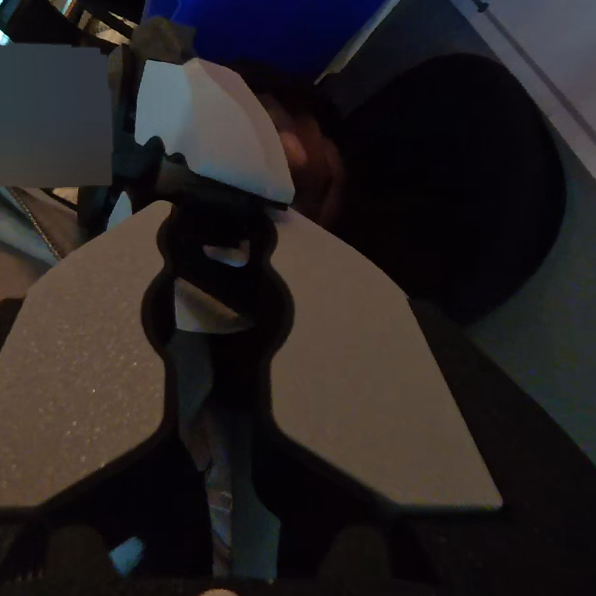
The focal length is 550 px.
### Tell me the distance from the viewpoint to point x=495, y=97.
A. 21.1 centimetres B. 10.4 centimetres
A

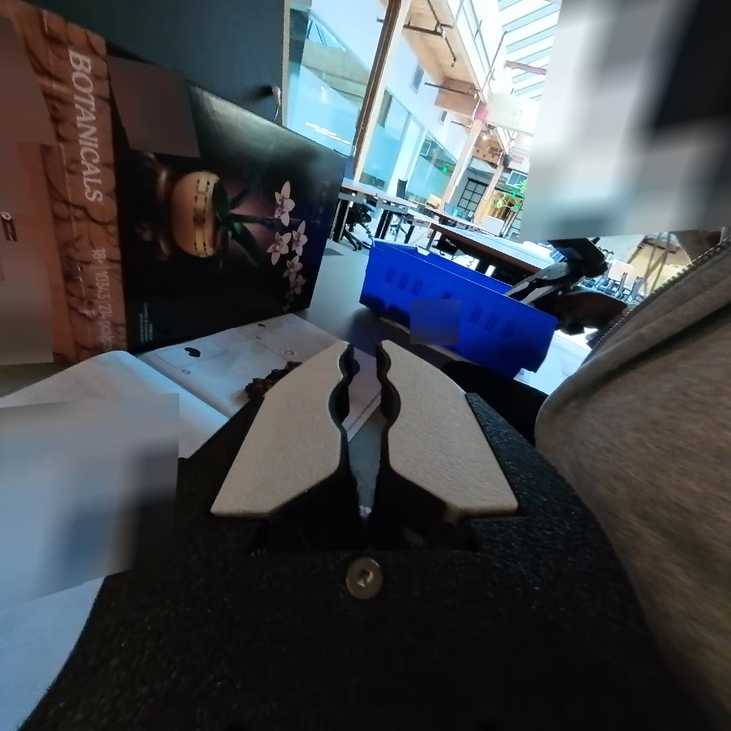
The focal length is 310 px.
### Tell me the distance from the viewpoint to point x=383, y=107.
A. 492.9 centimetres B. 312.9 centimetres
A

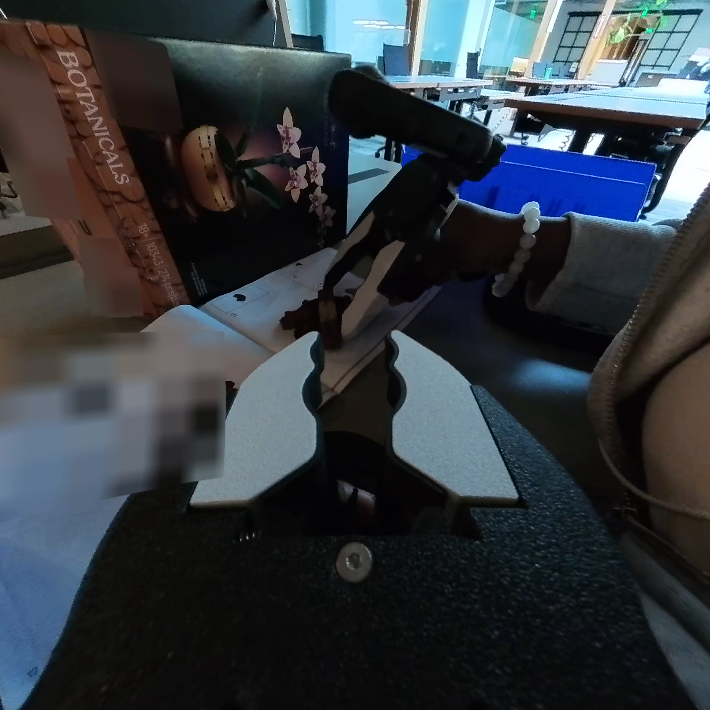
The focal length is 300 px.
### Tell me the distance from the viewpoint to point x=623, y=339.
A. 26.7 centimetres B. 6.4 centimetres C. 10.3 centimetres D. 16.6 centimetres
D

